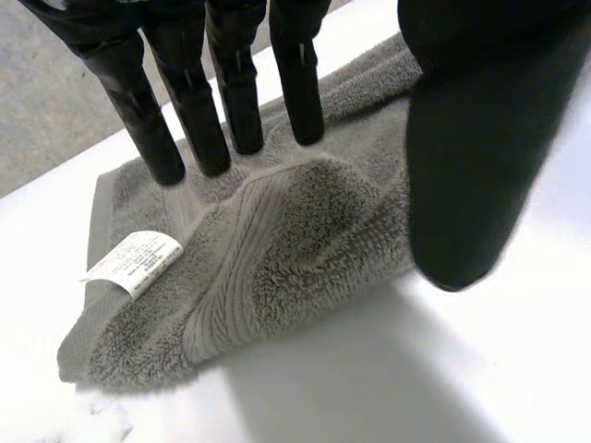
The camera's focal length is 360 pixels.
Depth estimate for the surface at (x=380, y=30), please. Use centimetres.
Approximately 57.7 centimetres
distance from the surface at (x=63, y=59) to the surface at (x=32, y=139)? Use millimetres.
Approximately 140 millimetres
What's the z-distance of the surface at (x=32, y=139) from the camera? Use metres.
Approximately 0.591 metres
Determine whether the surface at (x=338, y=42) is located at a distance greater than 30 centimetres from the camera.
Yes
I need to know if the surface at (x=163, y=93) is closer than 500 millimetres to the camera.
No
